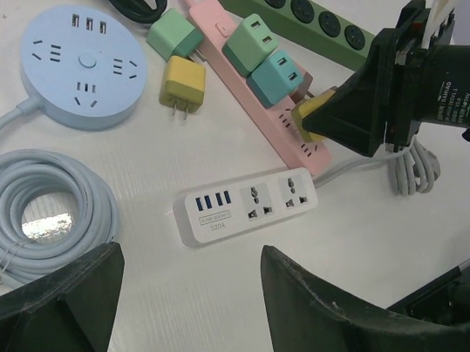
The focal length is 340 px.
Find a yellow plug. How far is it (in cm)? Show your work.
Pixel: (182, 91)
Edges: (179, 108), (188, 61)
Size in pixels = √((188 − 179)² + (108 − 61)²) = 48 px
Physical size ≈ 4.8 cm
Depth = focal length × physical size ÷ size in pixels = 340 × 4.8 ÷ 48 = 34.0 cm
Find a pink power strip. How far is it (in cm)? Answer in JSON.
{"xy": [209, 16], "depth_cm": 36.5}
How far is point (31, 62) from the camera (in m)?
0.28
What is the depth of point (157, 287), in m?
0.32
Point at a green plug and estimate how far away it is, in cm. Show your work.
Pixel: (173, 37)
Edges: (158, 21), (190, 53)
Size in pixels = √((190 − 158)² + (53 − 21)²) = 45 px
Physical size ≈ 4.5 cm
Depth = focal length × physical size ÷ size in pixels = 340 × 4.5 ÷ 45 = 34.0 cm
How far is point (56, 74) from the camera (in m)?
0.29
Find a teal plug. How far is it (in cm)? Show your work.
Pixel: (277, 77)
Edges: (255, 94), (295, 64)
Size in pixels = √((295 − 255)² + (94 − 64)²) = 50 px
Physical size ≈ 4.9 cm
Depth = focal length × physical size ÷ size in pixels = 340 × 4.9 ÷ 50 = 33.3 cm
